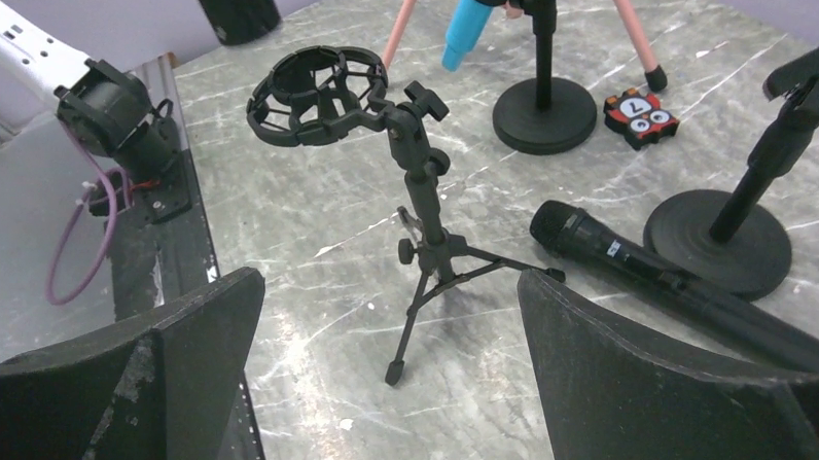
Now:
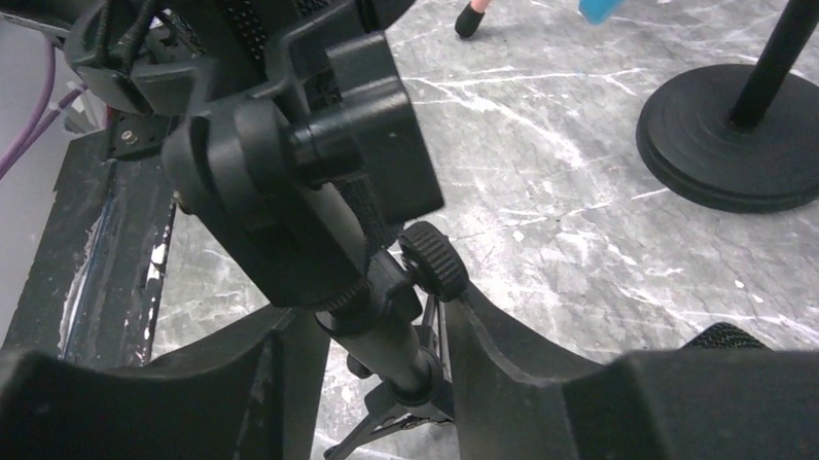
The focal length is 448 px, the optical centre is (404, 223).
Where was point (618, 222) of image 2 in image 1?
[495, 175]
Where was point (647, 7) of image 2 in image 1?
[482, 54]
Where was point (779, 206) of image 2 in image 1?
[570, 145]
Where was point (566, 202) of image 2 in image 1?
[465, 172]
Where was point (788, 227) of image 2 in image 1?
[577, 155]
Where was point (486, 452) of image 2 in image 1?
on the gripper
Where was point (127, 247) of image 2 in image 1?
[186, 276]
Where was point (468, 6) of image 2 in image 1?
hidden
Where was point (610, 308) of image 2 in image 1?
[502, 218]
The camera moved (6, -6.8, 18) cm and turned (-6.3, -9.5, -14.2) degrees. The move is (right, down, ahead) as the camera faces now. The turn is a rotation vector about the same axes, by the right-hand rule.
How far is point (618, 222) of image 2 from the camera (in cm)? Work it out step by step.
Match in image 1: (495, 175)
Lens distortion: small
Corrected for the turn = (495, 175) rotated by (6.3, 9.5, 14.2) degrees = (593, 156)
Parallax in y = 156 - 222 = -66 px
Pixels from centre = 156 - 223 = -67 px
Depth = (focal length · move down - pixels from centre · move ahead) / parallax = (448 · (-6.8) - (-67) · 18) / (-66) = (-3046.4 - (-1206)) / (-66) = -1840.4 / (-66) = 27.9 cm
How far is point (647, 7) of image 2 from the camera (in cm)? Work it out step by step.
Match in image 1: (482, 54)
Lens distortion: small
Corrected for the turn = (482, 54) rotated by (6.3, 9.5, 14.2) degrees = (617, 22)
Parallax in x = 617 - 647 = -30 px
Pixels from centre = 617 - 404 = 213 px
Depth = (focal length · move right - pixels from centre · move ahead) / parallax = (448 · 6 - 213 · 18) / (-30) = (2688 - 3834) / (-30) = -1146 / (-30) = 38.2 cm
